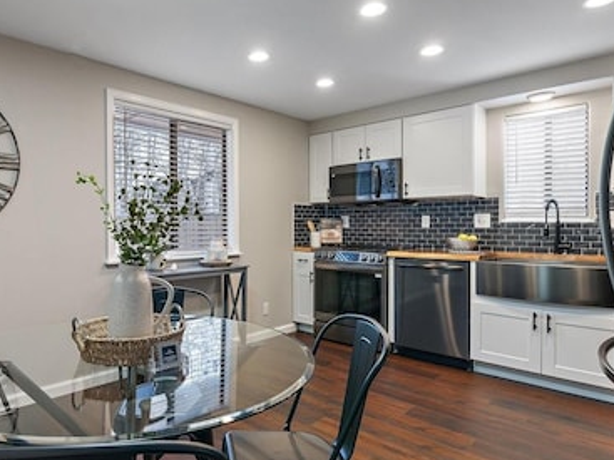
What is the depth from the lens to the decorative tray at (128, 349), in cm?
152.6
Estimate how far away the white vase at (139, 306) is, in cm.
156.1
